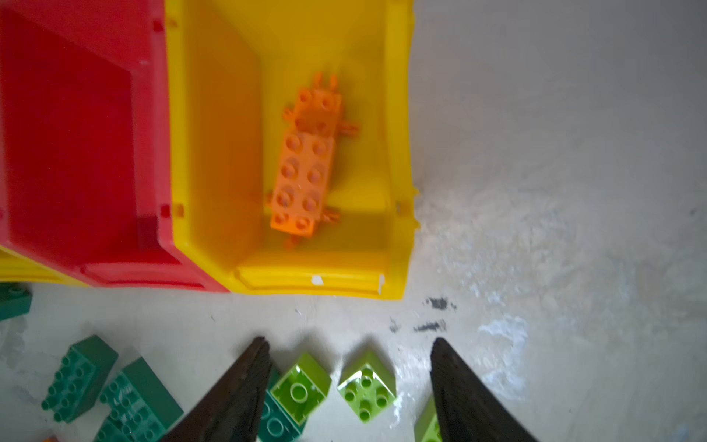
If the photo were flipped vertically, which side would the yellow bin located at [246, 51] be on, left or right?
left
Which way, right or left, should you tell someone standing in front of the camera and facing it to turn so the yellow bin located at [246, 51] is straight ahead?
right
